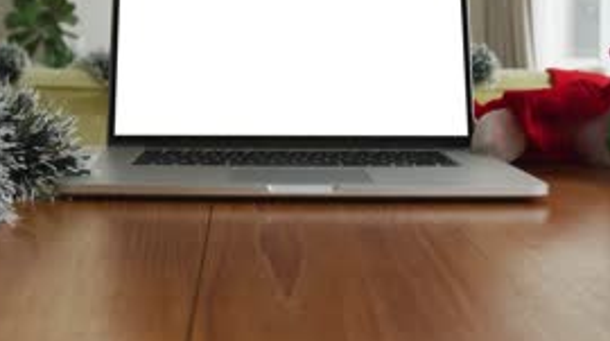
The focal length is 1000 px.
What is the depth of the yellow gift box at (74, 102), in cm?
176.2
